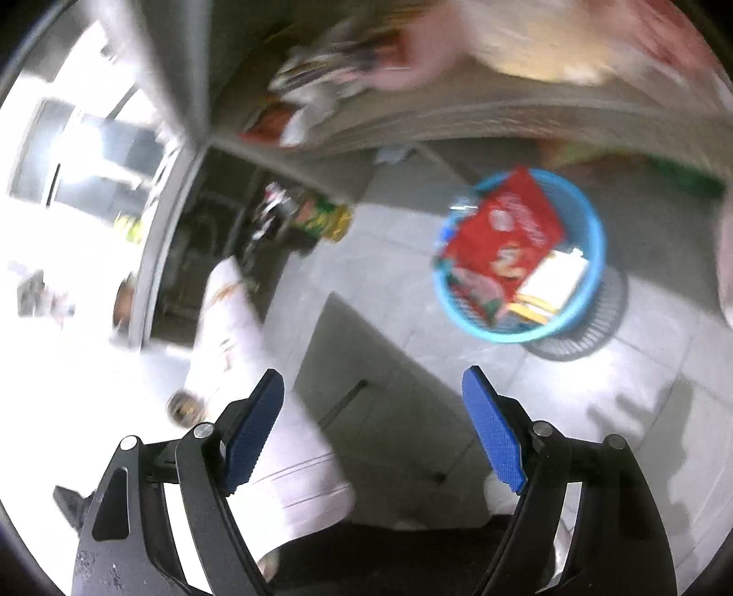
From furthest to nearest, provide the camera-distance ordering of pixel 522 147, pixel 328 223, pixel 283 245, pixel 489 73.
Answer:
pixel 283 245 → pixel 328 223 → pixel 522 147 → pixel 489 73

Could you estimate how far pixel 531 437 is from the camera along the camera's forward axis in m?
0.068

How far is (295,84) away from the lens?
37.7cm

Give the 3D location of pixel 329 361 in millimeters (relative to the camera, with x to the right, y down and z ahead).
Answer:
(-160, 210, 973)

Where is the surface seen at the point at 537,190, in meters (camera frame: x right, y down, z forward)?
(0.223, -0.152, 0.320)

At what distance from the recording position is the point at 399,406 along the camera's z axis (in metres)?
0.681

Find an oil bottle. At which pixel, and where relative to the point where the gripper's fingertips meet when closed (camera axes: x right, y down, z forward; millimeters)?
[325, 215], offset (-189, -363, 896)

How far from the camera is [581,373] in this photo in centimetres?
37.7

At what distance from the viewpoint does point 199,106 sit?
379 mm

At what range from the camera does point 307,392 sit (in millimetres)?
1040

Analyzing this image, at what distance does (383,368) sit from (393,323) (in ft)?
0.415

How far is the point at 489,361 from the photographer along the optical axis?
52.8 centimetres

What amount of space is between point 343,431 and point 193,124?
96.6cm

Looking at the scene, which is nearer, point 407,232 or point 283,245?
point 407,232

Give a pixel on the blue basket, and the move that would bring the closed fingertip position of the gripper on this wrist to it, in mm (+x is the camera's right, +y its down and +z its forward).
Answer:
(591, 274), offset (233, -66, 110)

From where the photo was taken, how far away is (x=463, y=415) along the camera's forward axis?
53.9 cm

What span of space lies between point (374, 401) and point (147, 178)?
69.15 inches

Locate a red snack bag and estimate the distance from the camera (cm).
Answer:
(504, 238), 34.4 cm

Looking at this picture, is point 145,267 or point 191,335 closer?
point 145,267

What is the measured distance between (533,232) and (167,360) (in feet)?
4.748
